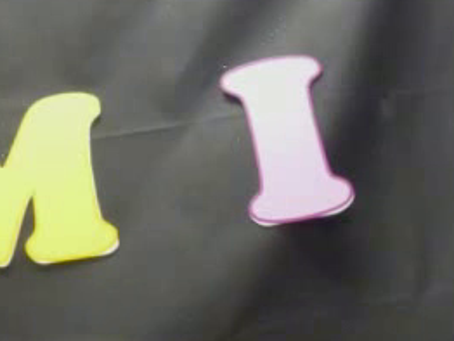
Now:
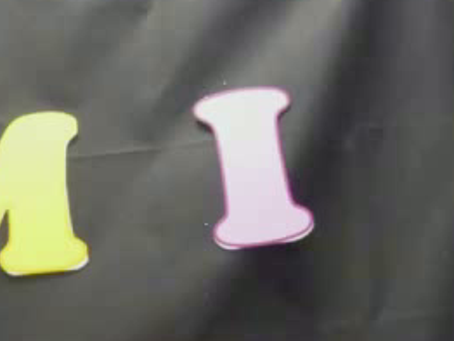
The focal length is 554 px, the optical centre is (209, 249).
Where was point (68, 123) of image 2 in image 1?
[90, 103]
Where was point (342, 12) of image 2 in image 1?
out of view
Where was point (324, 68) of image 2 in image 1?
[355, 33]
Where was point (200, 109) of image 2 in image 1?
[226, 82]
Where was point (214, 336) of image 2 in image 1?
[254, 319]
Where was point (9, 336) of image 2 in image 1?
[40, 328]
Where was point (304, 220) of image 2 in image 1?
[343, 192]
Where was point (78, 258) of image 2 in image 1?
[108, 243]
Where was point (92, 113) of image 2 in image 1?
[114, 91]
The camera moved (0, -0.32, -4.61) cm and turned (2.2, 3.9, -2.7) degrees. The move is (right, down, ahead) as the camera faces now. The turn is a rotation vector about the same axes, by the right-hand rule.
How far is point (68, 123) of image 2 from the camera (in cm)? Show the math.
Same point in image 1: (90, 103)
Lens distortion: too large to triangulate
Estimated depth ~ 92.4 cm
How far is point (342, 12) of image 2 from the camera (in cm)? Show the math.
Same point in image 1: out of view, so can't triangulate
Estimated depth ~ 94.4 cm
